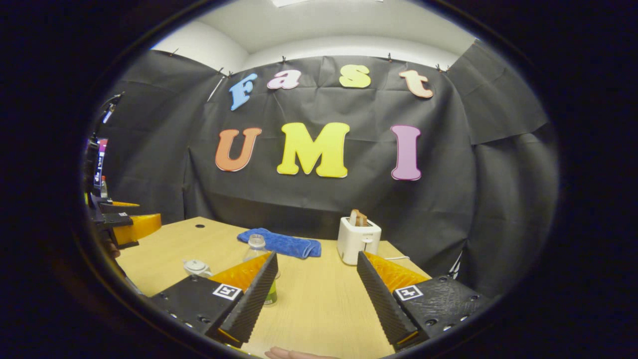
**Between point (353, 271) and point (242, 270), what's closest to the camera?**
point (242, 270)

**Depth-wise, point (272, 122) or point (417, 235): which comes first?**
point (417, 235)

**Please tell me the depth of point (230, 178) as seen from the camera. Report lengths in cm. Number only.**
91.5

